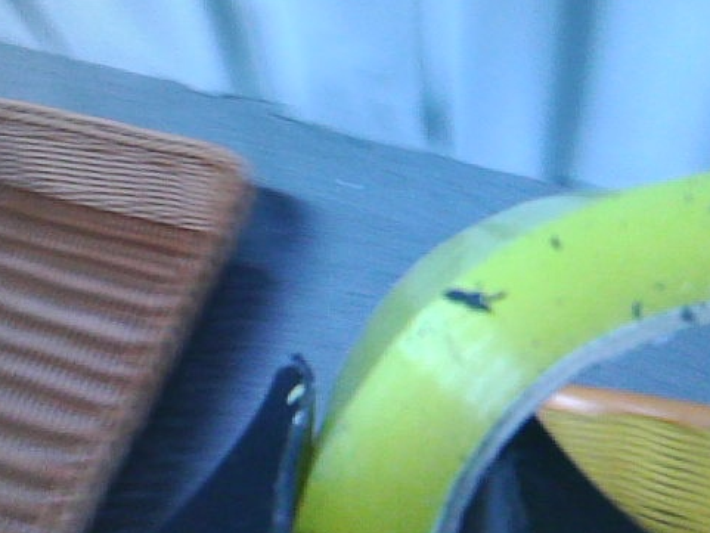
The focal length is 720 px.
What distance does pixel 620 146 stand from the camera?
0.472m

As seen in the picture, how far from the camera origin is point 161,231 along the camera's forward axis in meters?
0.491

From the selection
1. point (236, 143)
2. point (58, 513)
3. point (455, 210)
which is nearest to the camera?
point (58, 513)

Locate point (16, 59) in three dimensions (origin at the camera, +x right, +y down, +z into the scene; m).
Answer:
(-0.296, -0.181, 0.632)

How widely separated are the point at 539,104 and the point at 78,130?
0.983 feet

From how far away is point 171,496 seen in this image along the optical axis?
398 millimetres

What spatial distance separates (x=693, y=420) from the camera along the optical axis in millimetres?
332

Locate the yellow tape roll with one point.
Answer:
[538, 322]

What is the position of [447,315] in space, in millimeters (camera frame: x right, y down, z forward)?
(9, 5, 73)

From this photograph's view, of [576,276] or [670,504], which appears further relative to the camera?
[670,504]

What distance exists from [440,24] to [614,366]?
0.733 ft

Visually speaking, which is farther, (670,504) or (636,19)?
(636,19)

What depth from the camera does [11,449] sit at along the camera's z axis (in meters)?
0.408

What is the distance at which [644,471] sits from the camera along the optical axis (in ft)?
1.151

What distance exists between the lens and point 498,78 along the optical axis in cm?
44.1

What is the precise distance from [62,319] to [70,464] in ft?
0.314

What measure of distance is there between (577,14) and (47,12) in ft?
1.349

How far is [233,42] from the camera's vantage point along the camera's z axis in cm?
52.9
